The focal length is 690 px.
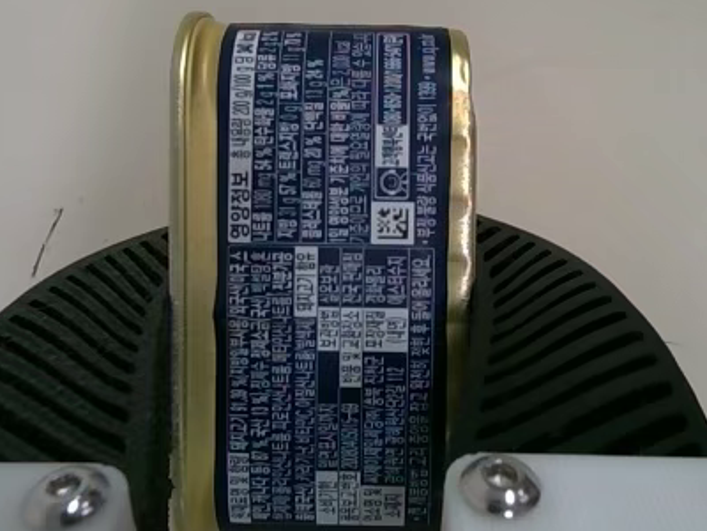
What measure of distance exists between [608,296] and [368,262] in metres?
0.037

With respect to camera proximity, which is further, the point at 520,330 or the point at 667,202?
the point at 667,202

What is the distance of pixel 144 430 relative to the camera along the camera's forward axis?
8.4cm

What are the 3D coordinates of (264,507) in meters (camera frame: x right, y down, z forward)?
(-0.014, 0.037, 0.109)

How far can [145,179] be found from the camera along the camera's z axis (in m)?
0.237

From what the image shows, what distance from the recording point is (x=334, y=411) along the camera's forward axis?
0.353 ft

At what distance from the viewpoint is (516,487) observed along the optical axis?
6.7 cm

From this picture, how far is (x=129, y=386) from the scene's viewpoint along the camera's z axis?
0.091 metres

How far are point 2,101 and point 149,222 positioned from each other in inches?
3.40

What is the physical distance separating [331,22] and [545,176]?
0.093 metres

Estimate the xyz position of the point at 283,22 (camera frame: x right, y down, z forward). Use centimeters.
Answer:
(-2.5, -8.6, 23.9)

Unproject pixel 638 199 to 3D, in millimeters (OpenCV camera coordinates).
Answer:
(82, -19, 196)

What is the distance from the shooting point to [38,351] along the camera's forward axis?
0.311 ft

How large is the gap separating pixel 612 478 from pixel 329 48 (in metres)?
0.072

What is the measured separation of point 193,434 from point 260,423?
10 millimetres

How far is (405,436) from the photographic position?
10.8 centimetres

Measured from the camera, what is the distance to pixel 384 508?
0.109 metres

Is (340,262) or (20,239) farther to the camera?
(20,239)

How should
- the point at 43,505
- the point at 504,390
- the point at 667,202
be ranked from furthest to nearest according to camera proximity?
1. the point at 667,202
2. the point at 504,390
3. the point at 43,505

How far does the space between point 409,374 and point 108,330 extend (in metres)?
0.045

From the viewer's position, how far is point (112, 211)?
9.35 inches

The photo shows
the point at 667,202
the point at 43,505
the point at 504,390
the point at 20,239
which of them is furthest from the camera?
the point at 20,239

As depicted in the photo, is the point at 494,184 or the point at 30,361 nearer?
the point at 30,361
